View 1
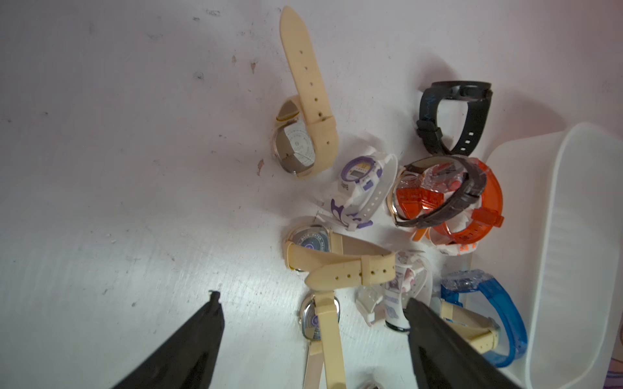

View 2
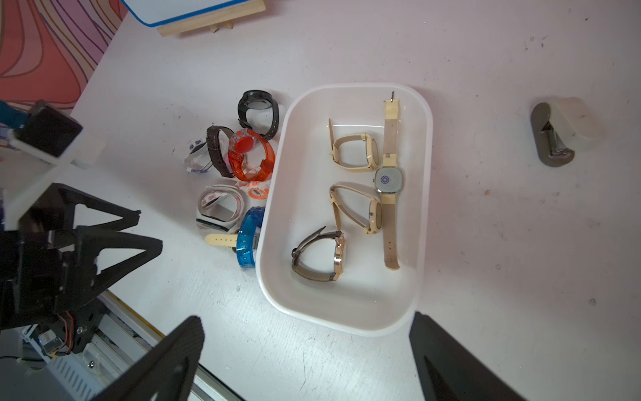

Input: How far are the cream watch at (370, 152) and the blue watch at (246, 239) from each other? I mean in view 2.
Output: The estimated distance from the blue watch at (246, 239) to the cream watch at (370, 152) is 17.5 cm.
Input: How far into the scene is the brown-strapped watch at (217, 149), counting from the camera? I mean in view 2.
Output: From the lens, the brown-strapped watch at (217, 149) is about 30.7 cm away.
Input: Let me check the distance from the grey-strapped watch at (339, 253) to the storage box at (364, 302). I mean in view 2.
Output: The real-world distance between the grey-strapped watch at (339, 253) and the storage box at (364, 302) is approximately 6.1 cm.
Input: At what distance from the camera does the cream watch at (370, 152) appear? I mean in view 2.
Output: The depth of the cream watch at (370, 152) is 27.3 cm.
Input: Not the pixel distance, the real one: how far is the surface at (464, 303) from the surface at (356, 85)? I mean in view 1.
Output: In the real scene, the surface at (464, 303) and the surface at (356, 85) are separated by 22.7 cm, point to point.
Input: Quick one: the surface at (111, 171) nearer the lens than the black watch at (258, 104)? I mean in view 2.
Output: no
